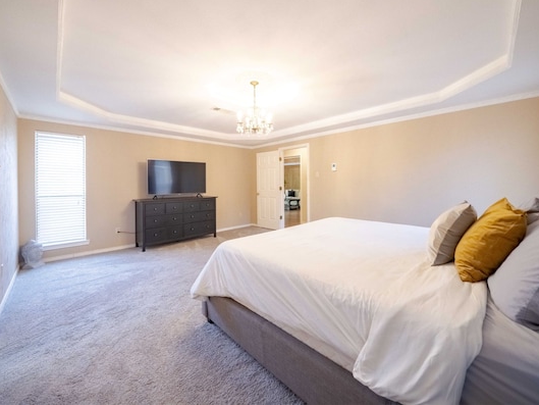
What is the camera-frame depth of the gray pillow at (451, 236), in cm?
141.7
